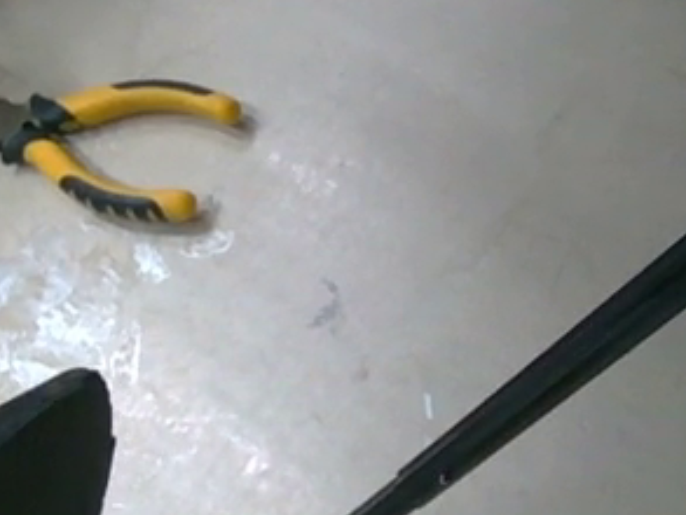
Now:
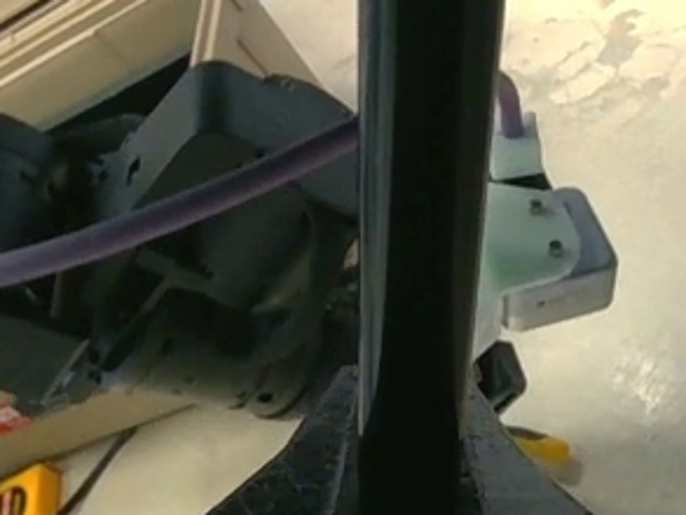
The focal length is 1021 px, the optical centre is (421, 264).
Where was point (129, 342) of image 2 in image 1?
moved
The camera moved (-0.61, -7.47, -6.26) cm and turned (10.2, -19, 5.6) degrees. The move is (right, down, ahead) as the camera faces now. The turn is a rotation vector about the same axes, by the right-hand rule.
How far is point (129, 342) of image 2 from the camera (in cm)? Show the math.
In image 1: it moved, so can't triangulate
Estimated depth ≈ 32.0 cm
